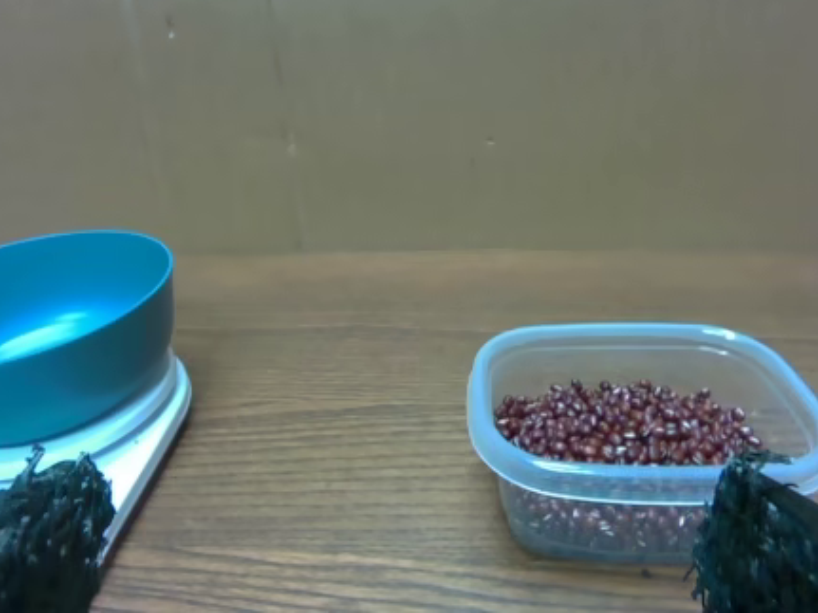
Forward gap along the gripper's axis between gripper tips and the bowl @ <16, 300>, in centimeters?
29.4 cm along the approach axis.

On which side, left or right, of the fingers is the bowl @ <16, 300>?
Left, no doubt.

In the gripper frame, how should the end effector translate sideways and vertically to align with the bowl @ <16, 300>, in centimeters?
Move 27.2 cm left and 12.1 cm down.

